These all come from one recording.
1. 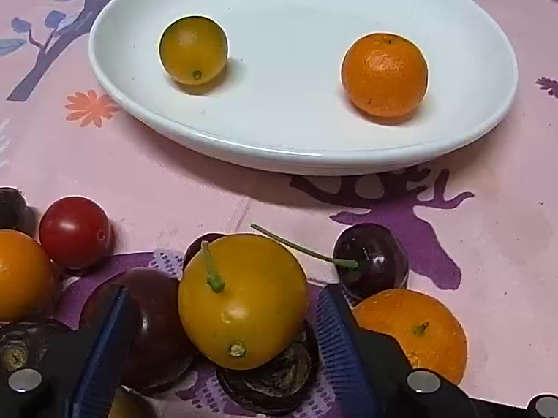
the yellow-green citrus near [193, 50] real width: 1.4 inches.
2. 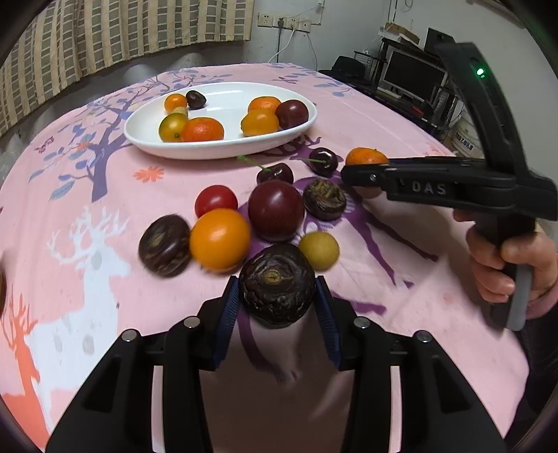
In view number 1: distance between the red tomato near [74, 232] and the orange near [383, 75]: 6.1 inches.
